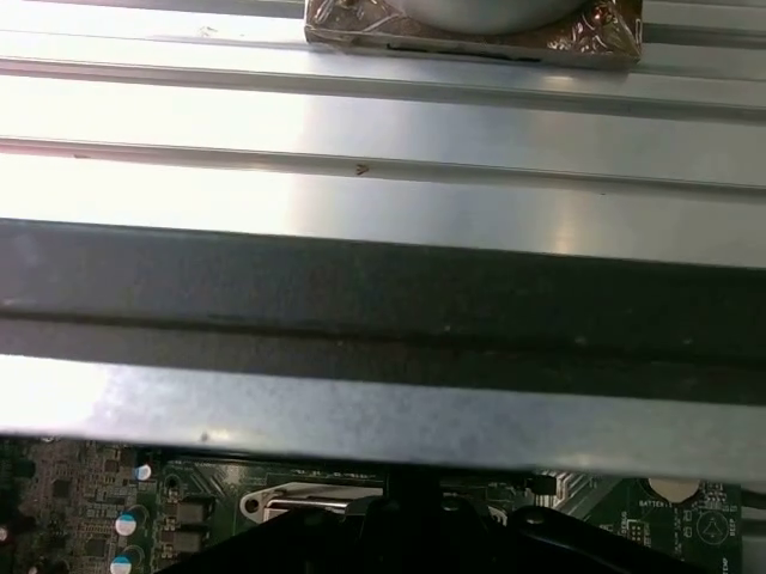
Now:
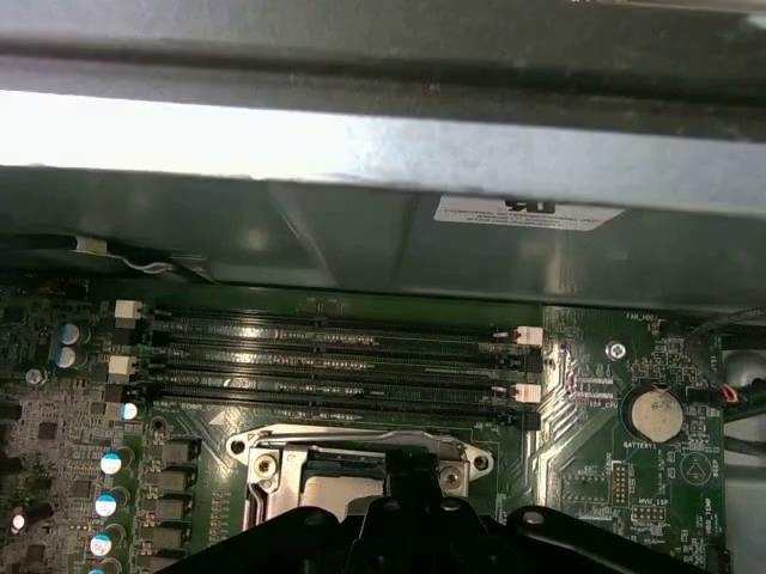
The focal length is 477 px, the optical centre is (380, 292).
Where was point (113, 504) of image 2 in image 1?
[127, 565]
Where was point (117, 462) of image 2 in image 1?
[132, 523]
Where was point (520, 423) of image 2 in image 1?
[535, 487]
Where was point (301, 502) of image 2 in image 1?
hidden
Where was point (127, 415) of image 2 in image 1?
[141, 476]
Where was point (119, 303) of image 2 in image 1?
hidden
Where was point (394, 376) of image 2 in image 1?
hidden
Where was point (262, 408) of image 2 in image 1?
[277, 467]
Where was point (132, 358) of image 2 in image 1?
hidden
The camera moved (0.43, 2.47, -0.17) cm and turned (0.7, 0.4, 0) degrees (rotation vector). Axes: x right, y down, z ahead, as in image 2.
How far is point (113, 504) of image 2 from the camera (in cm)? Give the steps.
Match in image 1: (127, 565)
Lens distortion: small
Corrected for the turn = (127, 565) rotated by (-0.7, -0.4, 0) degrees = (121, 574)
Shift in y = 574 - 504 = 70 px
Pixels from centre = 574 - 292 = 282 px
Depth = (focal length · move down - pixels from centre · move ahead) / shift = (477 · 2.47 - 282 · (-0.17)) / 70 = (1178.19 - (-47.94)) / 70 = 1226.13 / 70 = 17.5 cm
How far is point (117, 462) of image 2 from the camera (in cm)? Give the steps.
Match in image 1: (132, 523)
Lens distortion: small
Corrected for the turn = (132, 523) rotated by (-0.7, -0.4, 0) degrees = (126, 531)
Shift in y = 531 - 462 = 69 px
Pixels from centre = 531 - 292 = 239 px
Depth = (focal length · move down - pixels from centre · move ahead) / shift = (477 · 2.47 - 239 · (-0.17)) / 69 = (1178.19 - (-40.63)) / 69 = 1218.82 / 69 = 17.7 cm
